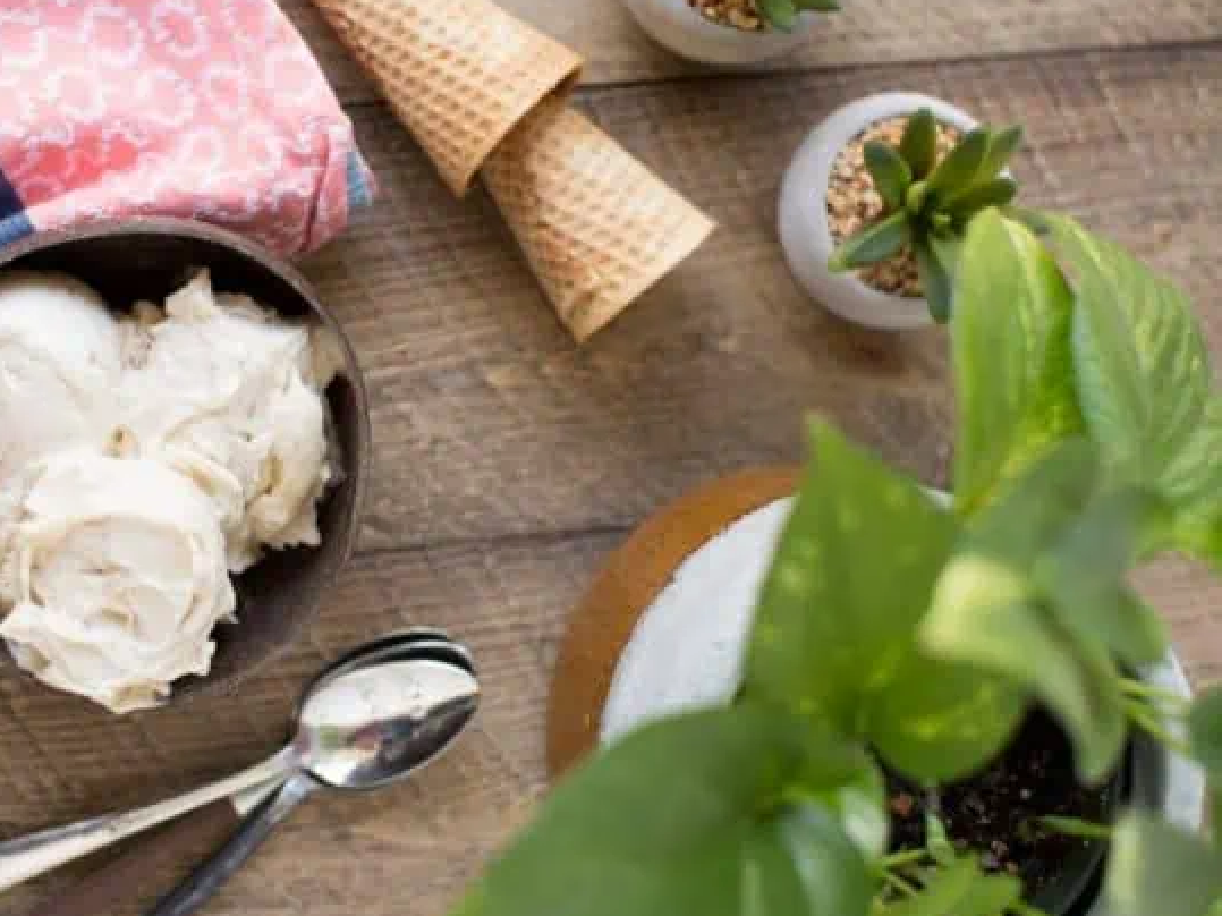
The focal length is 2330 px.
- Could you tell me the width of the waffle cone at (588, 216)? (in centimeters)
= 5.5
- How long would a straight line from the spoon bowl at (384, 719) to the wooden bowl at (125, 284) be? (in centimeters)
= 13.4
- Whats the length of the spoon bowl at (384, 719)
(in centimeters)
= 5.2
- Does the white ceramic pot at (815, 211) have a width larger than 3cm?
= yes
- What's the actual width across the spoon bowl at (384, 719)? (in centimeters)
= 3.2
